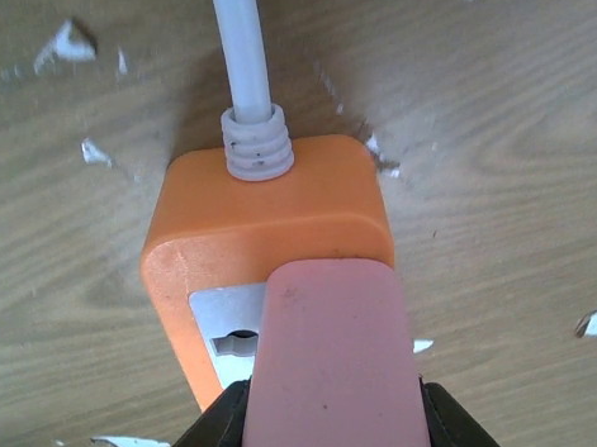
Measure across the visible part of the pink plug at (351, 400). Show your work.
Real size ≈ 2.7 cm
Opposite edges: (249, 400), (421, 400)
Size in pixels = 421 - 249 = 172 px
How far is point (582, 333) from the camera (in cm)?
16.2
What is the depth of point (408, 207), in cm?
12.5
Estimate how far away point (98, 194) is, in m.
0.116
